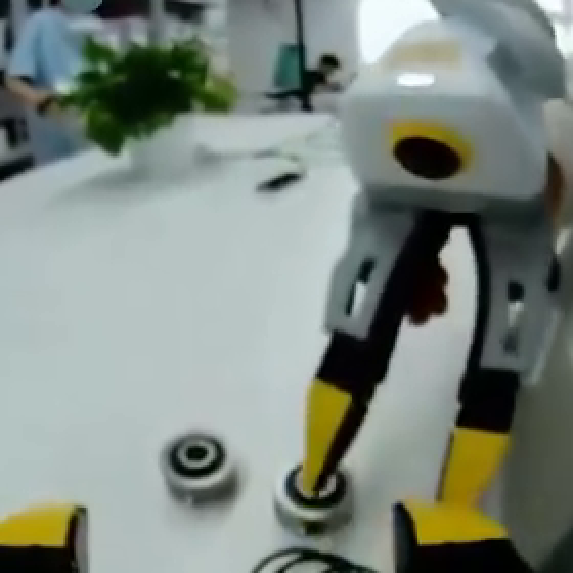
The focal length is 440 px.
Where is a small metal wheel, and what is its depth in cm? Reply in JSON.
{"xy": [201, 473], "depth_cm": 21.5}
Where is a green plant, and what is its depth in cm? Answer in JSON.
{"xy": [131, 91], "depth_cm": 75.3}
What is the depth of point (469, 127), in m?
0.11
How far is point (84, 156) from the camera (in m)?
1.29
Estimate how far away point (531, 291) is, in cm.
13.4
